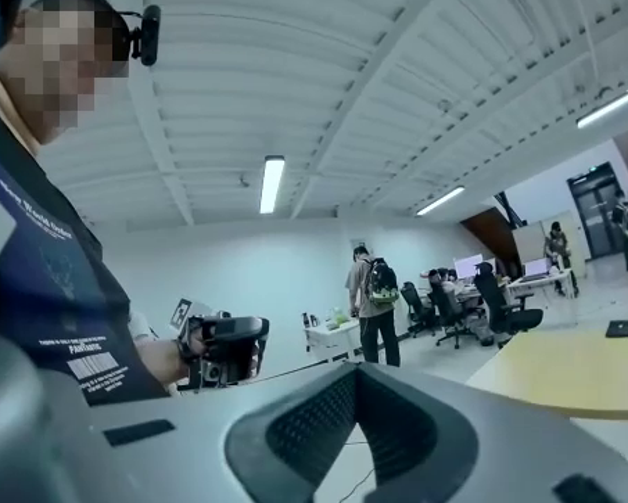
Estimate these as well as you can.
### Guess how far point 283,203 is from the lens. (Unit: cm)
380.4

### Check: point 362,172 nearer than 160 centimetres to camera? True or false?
false

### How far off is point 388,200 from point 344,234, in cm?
130.2

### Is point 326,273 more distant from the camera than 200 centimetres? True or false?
true

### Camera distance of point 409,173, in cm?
305.1

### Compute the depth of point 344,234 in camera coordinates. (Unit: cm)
417.3

